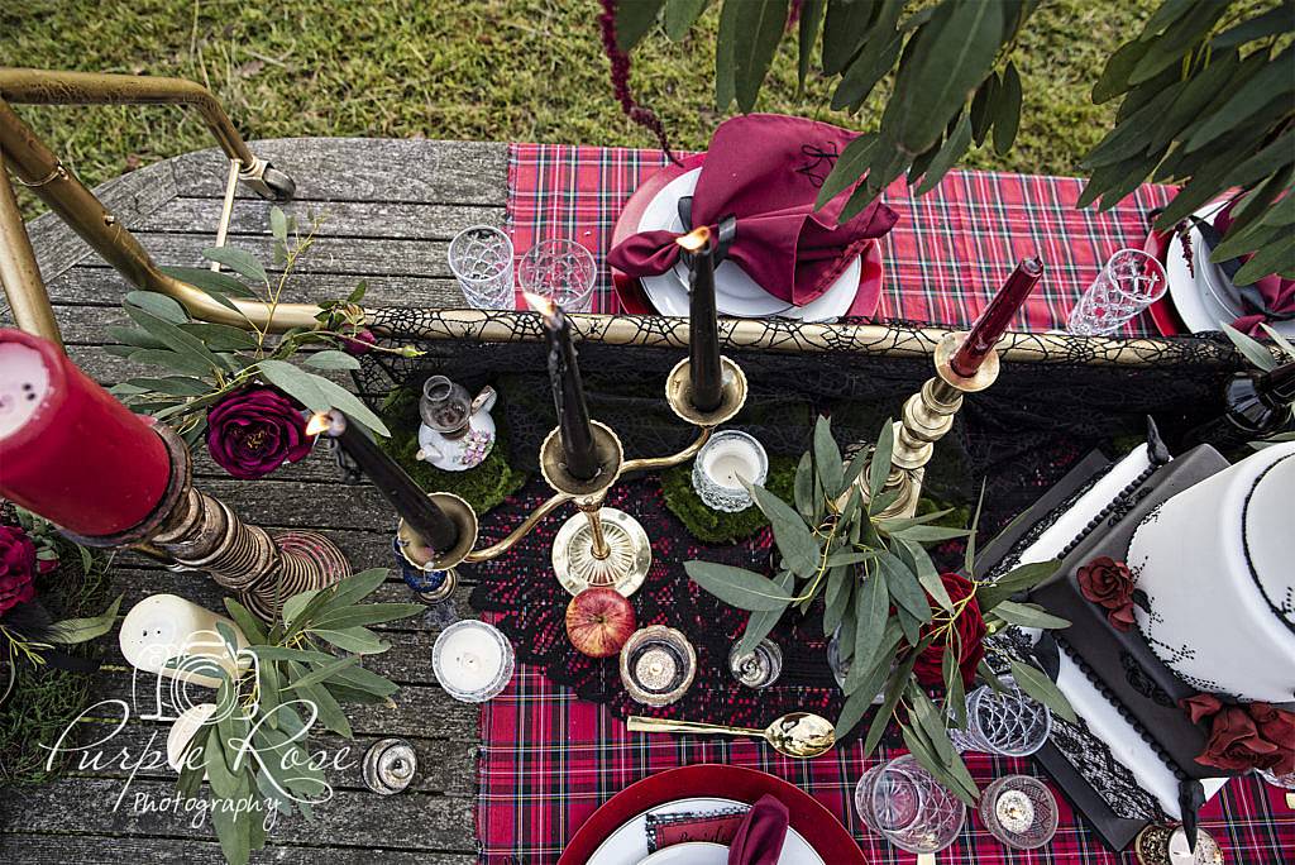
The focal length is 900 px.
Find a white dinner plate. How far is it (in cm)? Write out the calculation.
Position in the image: (730, 272)
Opposite edges: (639, 228), (839, 316)
Apparent span = sqrt((839 - 639)^2 + (316 - 228)^2) = 219 px
Physical span: about 27.8 cm
Depth = focal length * physical span / apparent span = 900 * 27.8 / 219 = 114.2 cm
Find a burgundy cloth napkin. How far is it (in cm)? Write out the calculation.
Position in the image: (770, 208)
Opposite edges: (612, 249), (884, 205)
Apparent span = sqrt((884 - 612)^2 + (249 - 205)^2) = 276 px
Physical span: about 34.2 cm
Depth = focal length * physical span / apparent span = 900 * 34.2 / 276 = 111.5 cm
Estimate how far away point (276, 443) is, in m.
0.865
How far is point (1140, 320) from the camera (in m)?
1.228
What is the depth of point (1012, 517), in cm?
110.9
